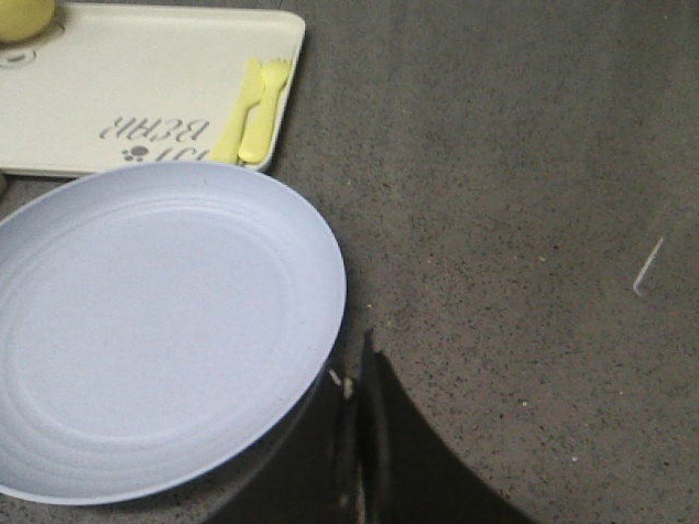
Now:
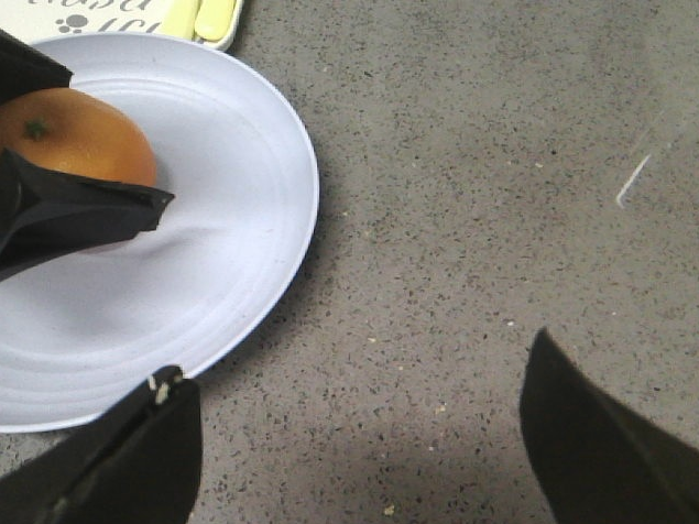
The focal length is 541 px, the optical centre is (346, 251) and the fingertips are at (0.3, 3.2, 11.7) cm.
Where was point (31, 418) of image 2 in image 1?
[96, 493]
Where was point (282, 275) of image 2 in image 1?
[314, 361]
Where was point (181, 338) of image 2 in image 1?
[224, 420]
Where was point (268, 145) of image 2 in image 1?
[301, 248]
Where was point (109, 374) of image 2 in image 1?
[161, 453]
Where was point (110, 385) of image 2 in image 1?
[162, 463]
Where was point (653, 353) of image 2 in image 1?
[660, 430]
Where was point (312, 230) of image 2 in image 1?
[340, 322]
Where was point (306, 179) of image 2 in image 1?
[335, 279]
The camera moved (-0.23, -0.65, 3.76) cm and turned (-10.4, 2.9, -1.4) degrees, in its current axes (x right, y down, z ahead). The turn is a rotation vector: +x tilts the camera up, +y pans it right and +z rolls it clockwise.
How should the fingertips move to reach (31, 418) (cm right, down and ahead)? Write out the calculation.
Same point in image 1: (96, 493)
Lens distortion: small
With the camera's turn undone = (96, 493) rotated by (10.4, -2.9, 1.4) degrees = (74, 381)
Disparity in x = 74 - 31 = 43 px
Pixels from centre = 74 - 346 = -272 px
Depth = (focal length * move right - pixels from centre * move ahead) / disparity = (541 * (-0.23) - (-272) * 3.76) / 43 = (-124.43 - (-1022.72)) / 43 = 898.29 / 43 = 20.9 cm
Right of the camera = (x - centre x) * depth / focal length = (31 - 346) * 20.9 / 541 = -12.2 cm
Down from the camera = (y - centre y) * depth / focal length = (418 - 251) * 20.9 / 541 = 6.5 cm
Offset = (right, down, depth) - fingertips = (-12.2, 6.5, 20.9) - (0.3, 3.2, 11.7) = (-12.5, 3.3, 9.2) cm
Is that point where the fingertips would close? no
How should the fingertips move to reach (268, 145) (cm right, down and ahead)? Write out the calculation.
Same point in image 1: (301, 248)
Lens distortion: small
With the camera's turn undone = (301, 248) rotated by (10.4, -2.9, 1.4) degrees = (273, 147)
Disparity in x = 273 - 268 = 5 px, too small to triangulate
Depth by eye ≈ 29.9 cm
Right of the camera = (x - centre x) * depth / focal length = (268 - 346) * 29.9 / 541 = -4.3 cm
Down from the camera = (y - centre y) * depth / focal length = (145 - 251) * 29.9 / 541 = -5.9 cm
Offset = (right, down, depth) - fingertips = (-4.3, -5.9, 29.9) - (0.3, 3.2, 11.7) = (-4.6, -9.1, 18.2) cm
Is that point where the fingertips would close? no
